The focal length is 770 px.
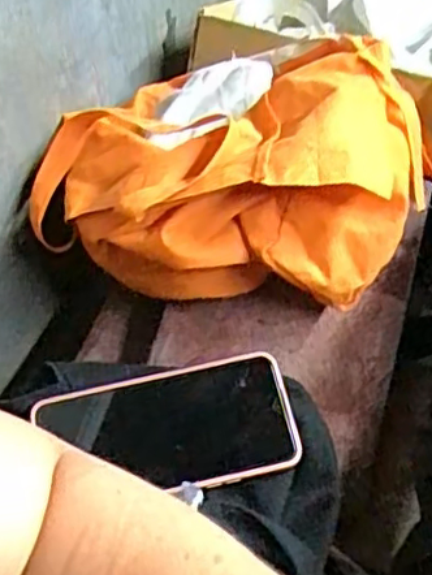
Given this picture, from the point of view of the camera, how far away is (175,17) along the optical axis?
31.61 inches

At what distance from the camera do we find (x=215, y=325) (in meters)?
0.598

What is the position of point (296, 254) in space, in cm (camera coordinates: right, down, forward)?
(5.6, -2.3, 55.1)

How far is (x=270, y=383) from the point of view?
505mm

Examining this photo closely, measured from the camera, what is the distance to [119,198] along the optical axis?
53.3cm

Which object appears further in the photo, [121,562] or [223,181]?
[223,181]

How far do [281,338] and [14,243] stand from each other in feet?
0.806

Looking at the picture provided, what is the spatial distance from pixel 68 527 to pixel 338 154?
0.328 metres

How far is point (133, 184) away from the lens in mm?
542

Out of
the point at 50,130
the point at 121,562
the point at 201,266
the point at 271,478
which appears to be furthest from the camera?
the point at 50,130

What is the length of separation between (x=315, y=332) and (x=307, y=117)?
160 millimetres

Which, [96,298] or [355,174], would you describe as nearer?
[355,174]

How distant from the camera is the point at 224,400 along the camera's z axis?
1.646ft

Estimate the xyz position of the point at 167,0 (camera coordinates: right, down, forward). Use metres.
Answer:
(-0.050, -0.289, 0.781)

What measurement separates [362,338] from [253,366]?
0.120 m

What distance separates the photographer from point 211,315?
0.599 meters

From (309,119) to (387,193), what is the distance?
74 millimetres

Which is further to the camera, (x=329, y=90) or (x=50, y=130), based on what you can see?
(x=50, y=130)

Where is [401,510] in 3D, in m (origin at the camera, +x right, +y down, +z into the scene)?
(0.134, 0.163, 0.574)

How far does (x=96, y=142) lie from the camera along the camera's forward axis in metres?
0.641

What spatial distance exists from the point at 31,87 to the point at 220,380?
297 millimetres

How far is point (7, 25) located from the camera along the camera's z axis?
1.873 ft

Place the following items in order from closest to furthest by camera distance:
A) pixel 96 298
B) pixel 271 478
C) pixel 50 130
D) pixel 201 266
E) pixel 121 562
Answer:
1. pixel 121 562
2. pixel 271 478
3. pixel 201 266
4. pixel 50 130
5. pixel 96 298
